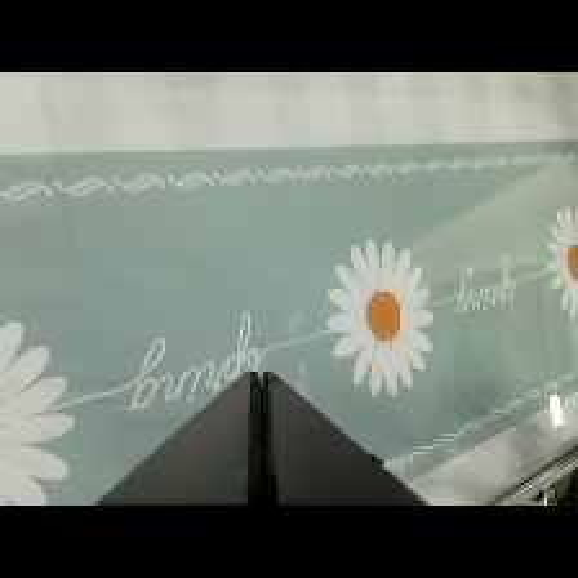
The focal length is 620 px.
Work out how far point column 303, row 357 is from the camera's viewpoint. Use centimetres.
around 43.6 cm
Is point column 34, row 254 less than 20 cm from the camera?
no
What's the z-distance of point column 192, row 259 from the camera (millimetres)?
around 387 mm
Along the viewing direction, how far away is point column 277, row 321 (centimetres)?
around 42.4 cm
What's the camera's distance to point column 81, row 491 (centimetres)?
around 33.5 cm
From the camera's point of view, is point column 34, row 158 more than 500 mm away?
no
